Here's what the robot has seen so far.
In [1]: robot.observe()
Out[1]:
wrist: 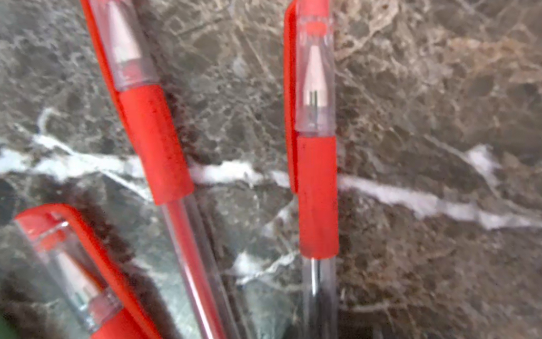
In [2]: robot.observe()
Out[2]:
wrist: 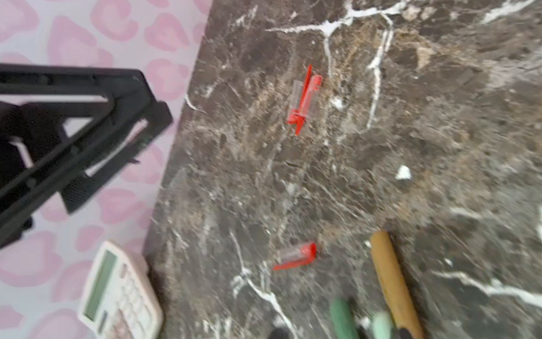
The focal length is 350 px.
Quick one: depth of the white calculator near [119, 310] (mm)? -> 515
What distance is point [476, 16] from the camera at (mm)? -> 189
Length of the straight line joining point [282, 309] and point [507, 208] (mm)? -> 192
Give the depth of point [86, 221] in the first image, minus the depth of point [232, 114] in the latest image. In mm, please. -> -287
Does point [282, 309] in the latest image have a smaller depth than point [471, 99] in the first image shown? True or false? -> False
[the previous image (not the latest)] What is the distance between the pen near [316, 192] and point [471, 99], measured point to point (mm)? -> 48
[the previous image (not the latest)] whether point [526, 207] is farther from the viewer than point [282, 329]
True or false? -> False
